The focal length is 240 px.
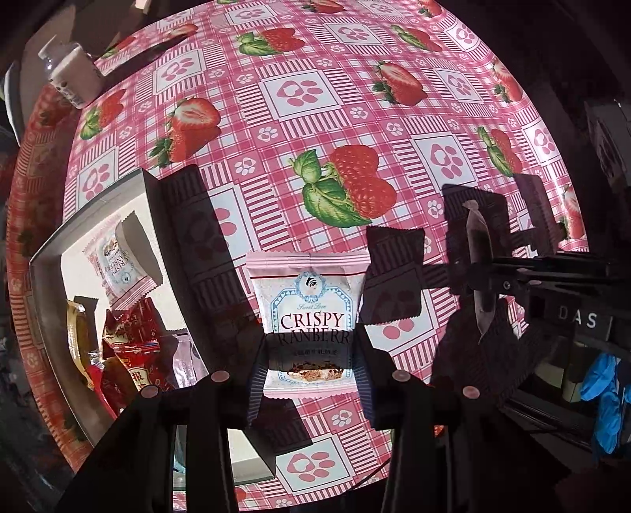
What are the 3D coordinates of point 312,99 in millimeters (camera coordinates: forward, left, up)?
(210, -2, 177)

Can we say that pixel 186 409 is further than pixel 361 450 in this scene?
No

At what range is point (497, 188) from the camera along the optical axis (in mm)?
222

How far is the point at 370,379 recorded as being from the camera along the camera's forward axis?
78 mm

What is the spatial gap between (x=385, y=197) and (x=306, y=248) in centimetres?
8.7

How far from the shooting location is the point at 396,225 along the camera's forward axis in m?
0.207

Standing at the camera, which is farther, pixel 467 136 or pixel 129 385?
pixel 467 136

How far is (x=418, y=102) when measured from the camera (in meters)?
0.222

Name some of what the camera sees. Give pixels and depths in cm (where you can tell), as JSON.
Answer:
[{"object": "strawberry tablecloth", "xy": [300, 130], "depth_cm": 20.6}, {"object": "blue glove", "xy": [607, 398]}, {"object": "small white bottle", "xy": [71, 75]}, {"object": "grey tray", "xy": [48, 251]}, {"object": "similar white packet", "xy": [118, 265], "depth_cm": 15.9}]

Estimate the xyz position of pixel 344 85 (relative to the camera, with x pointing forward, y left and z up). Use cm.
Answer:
(21.5, -3.8, 20.7)

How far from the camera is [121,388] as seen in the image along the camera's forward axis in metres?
0.157

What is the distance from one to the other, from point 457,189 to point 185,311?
28.0cm

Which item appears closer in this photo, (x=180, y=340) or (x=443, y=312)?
(x=180, y=340)

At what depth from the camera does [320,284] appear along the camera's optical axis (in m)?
0.107

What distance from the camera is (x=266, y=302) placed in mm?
107

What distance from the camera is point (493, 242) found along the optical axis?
21.5 cm

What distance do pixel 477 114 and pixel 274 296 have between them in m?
0.367

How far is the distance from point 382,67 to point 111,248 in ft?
1.199
